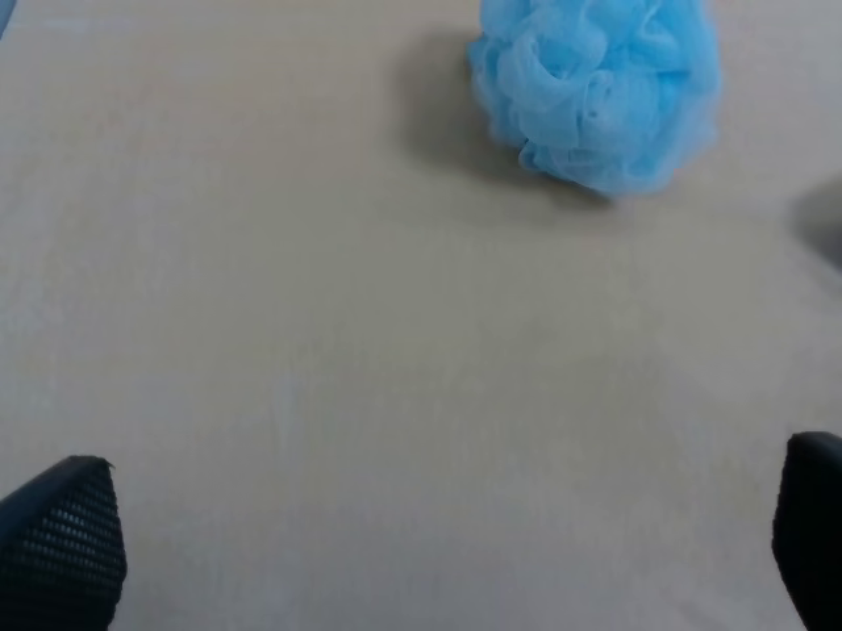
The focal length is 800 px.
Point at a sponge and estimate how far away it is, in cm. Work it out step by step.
Pixel: (599, 87)
Opposite edges: (478, 98), (717, 98)
Size in the image = 717 - 478 = 239 px
Physical size: about 12.8 cm
Depth = focal length * physical size / size in the image = 800 * 12.8 / 239 = 42.8 cm
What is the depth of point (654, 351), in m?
0.415
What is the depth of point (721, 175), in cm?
48.1
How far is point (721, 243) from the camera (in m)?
0.453
